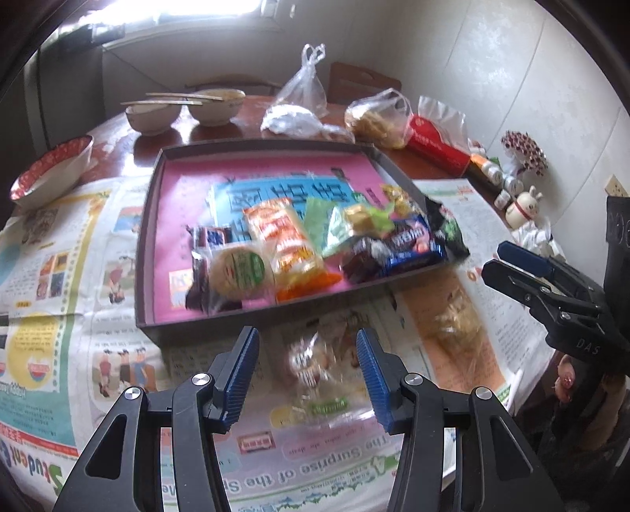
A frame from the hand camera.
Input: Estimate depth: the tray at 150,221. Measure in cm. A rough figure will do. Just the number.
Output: 18
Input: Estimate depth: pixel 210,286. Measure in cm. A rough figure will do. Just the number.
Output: 14
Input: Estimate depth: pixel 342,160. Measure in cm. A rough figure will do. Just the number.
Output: 32
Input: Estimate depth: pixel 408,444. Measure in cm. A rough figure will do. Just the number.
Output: 5
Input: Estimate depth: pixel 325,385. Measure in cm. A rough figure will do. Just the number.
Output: 13
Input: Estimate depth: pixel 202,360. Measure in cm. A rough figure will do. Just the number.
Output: 15
